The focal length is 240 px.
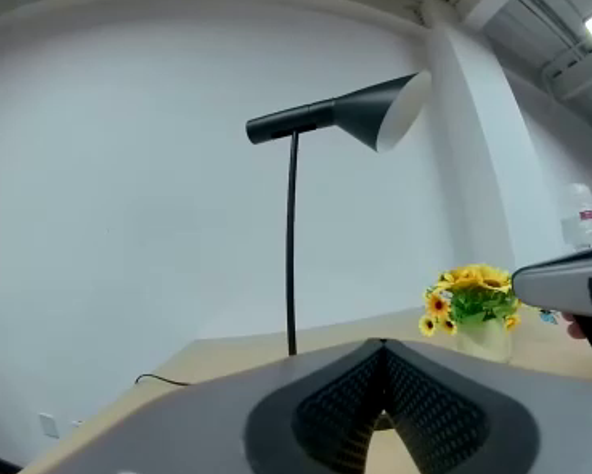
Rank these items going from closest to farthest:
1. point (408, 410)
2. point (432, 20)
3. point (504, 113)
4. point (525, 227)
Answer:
point (408, 410) < point (525, 227) < point (504, 113) < point (432, 20)

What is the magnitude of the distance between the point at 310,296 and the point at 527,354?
2.367 feet

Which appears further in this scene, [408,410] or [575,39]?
[575,39]

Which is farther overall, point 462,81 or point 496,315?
point 462,81

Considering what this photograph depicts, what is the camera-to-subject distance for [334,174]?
1035 millimetres

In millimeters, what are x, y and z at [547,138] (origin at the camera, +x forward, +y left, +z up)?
(1544, -2643, 1081)

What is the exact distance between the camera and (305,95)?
112.6 cm

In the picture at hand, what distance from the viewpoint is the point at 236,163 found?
3.265 ft

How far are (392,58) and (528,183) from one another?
1.236m

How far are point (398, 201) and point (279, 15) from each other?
1.425 meters

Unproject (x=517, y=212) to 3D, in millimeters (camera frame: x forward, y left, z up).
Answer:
(866, -1086, 108)

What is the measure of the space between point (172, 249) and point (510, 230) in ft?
4.743

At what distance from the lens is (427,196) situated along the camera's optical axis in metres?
1.086

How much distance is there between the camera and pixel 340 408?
2.94 inches

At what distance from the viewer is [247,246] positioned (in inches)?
36.50

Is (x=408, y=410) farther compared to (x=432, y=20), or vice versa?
(x=432, y=20)

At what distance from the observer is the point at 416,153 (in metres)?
1.139

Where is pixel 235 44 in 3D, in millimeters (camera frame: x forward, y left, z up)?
(1153, 405, 1022)

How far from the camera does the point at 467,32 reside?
126.8cm

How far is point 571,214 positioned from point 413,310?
4.570 ft

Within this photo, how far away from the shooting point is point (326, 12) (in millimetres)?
1336

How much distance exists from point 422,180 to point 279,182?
28.40 inches

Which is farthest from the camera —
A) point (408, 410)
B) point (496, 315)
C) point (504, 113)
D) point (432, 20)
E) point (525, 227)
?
point (432, 20)
